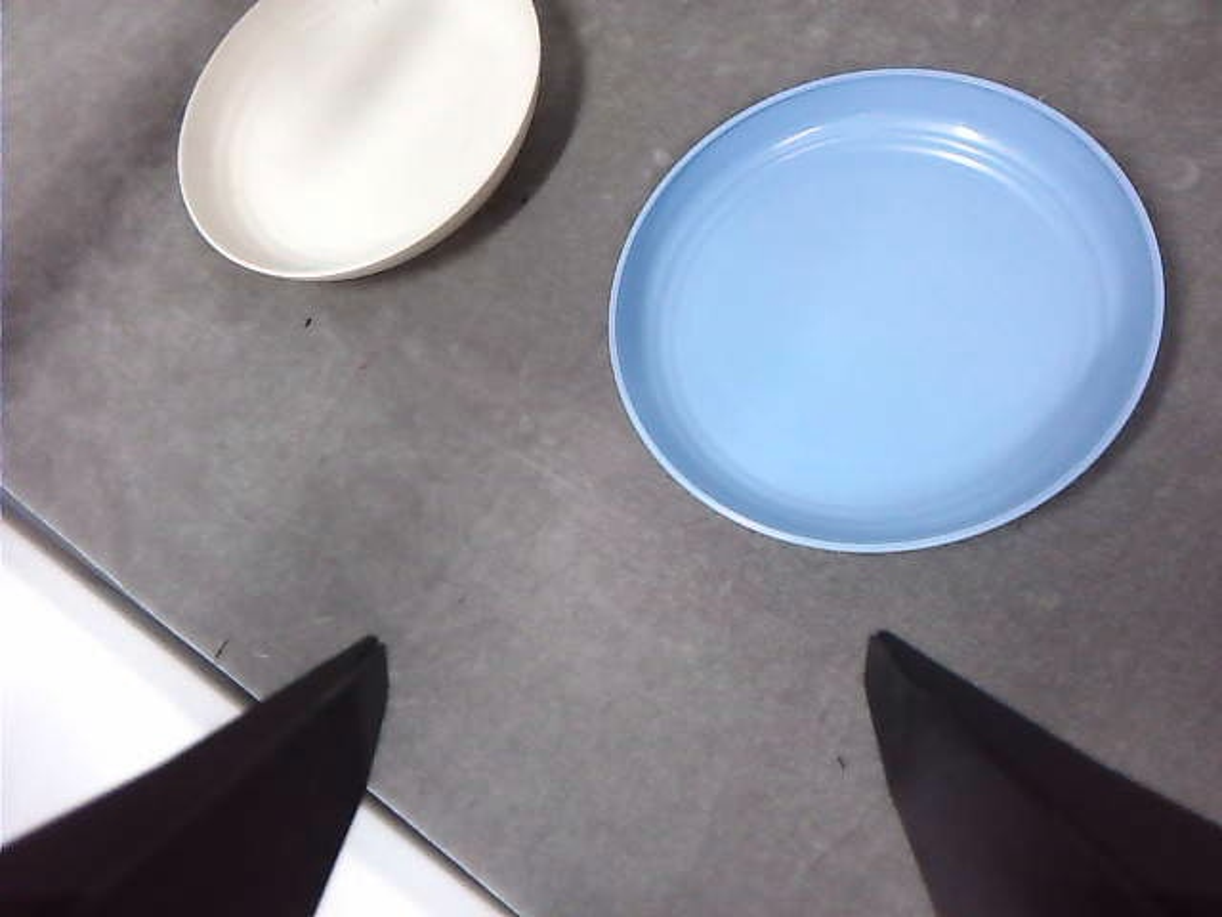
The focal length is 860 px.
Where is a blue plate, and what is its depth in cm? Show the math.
Position in the image: (888, 308)
Endpoints: (610, 311), (1163, 311)
Size in the image = 1163 - 610 = 553 px
Physical size ≈ 20.1 cm
Depth = focal length × physical size / size in the image = 860 × 20.1 / 553 = 31.3 cm
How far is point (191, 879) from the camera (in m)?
0.077
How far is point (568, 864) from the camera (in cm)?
31.5
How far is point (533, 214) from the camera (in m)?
0.407
